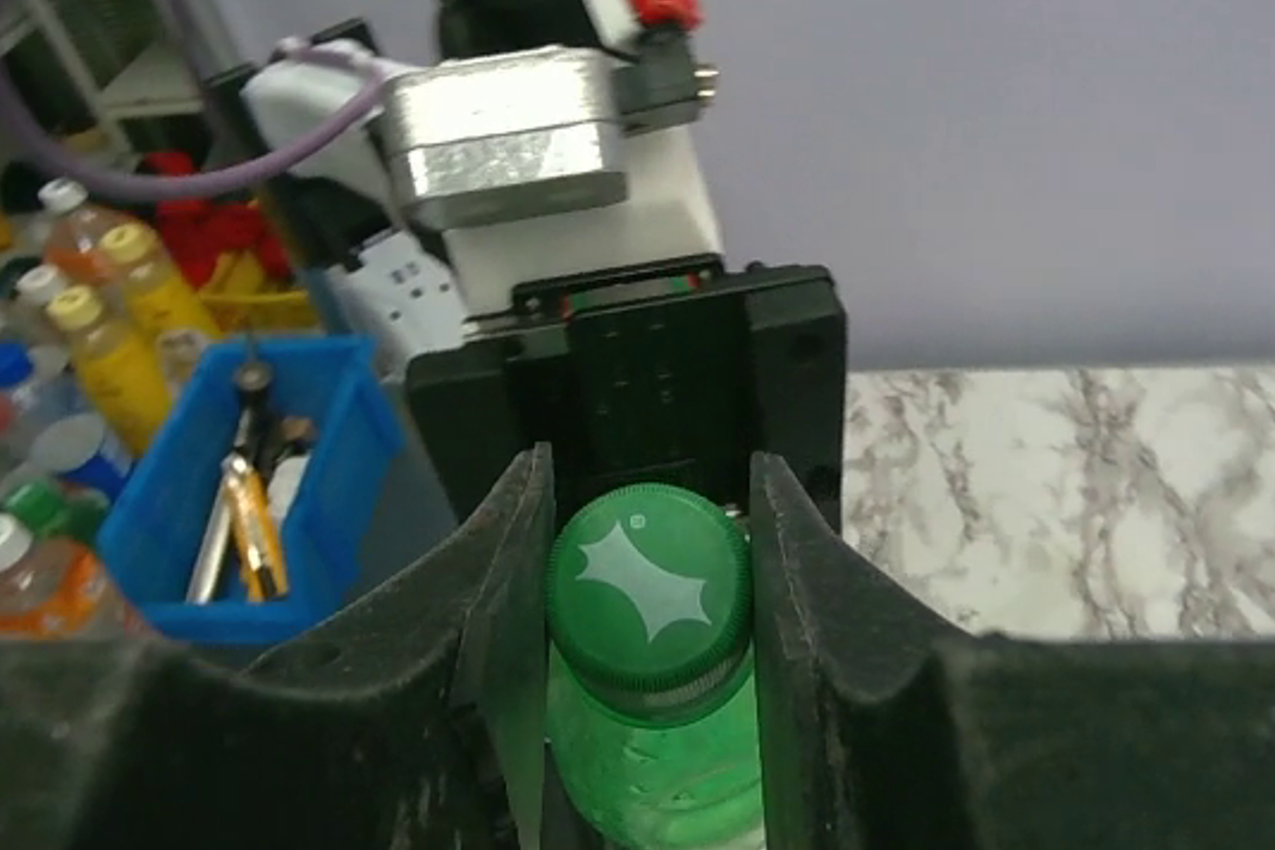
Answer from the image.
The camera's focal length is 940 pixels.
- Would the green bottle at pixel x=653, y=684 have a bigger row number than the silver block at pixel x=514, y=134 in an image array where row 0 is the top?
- Yes
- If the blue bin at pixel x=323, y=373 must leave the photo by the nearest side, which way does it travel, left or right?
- Left
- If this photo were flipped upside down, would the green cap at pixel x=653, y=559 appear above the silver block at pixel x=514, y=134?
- Yes
